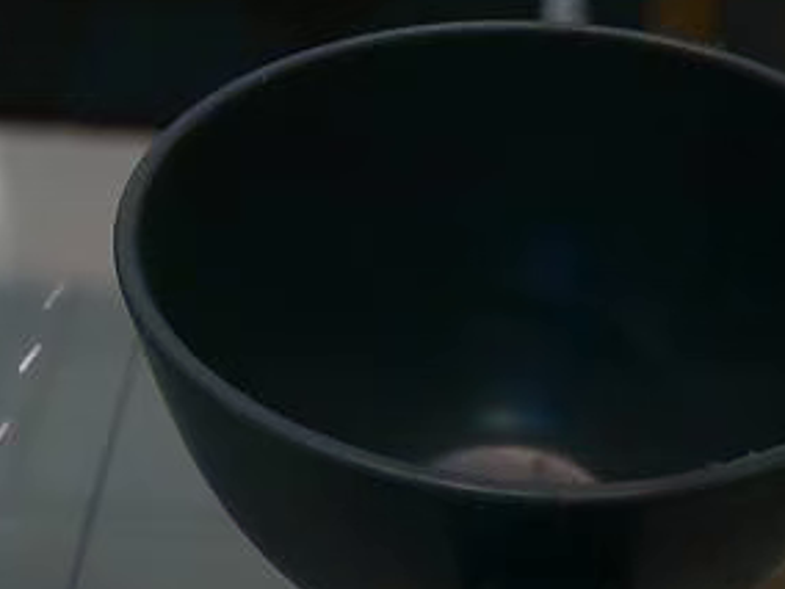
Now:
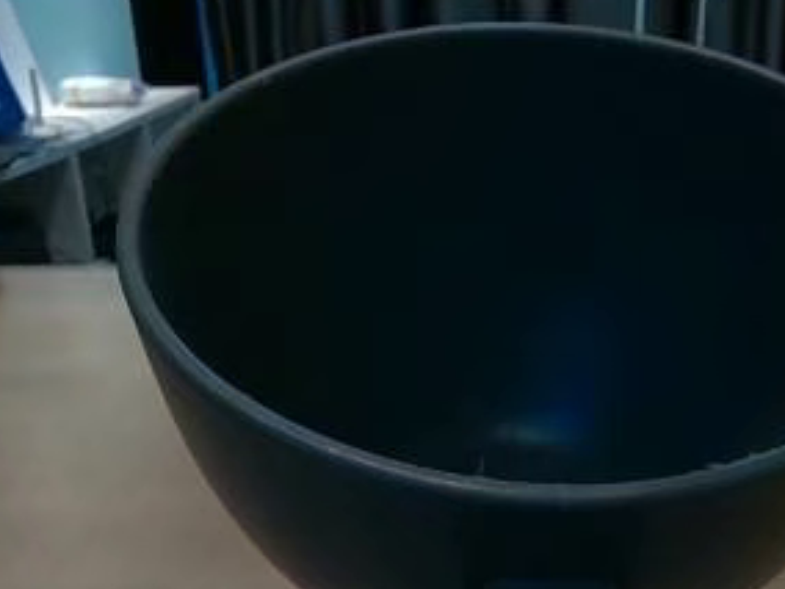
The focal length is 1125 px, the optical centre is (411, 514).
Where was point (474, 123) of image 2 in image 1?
moved
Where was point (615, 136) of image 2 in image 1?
moved
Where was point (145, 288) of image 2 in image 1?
on the gripper
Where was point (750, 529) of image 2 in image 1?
on the gripper
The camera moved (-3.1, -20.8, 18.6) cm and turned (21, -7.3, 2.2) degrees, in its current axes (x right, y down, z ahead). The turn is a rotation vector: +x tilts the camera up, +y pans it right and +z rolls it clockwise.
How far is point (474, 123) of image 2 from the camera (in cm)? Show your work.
Match in image 1: it moved, so can't triangulate
Estimated depth ≈ 15.9 cm
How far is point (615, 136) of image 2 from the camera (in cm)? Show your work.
Match in image 1: it moved, so can't triangulate
Estimated depth ≈ 16.0 cm
